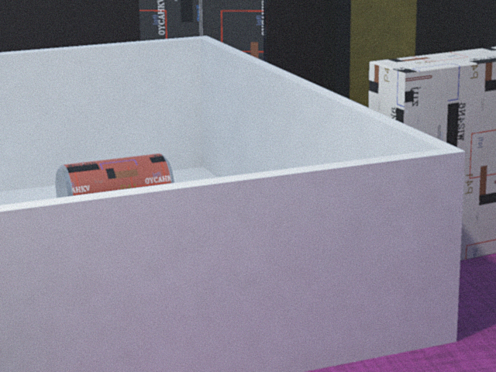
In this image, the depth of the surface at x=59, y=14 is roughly 73.8 in.
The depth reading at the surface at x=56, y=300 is 34.4 in.
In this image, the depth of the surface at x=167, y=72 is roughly 58.5 in.
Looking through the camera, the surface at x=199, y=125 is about 60.0 in away.
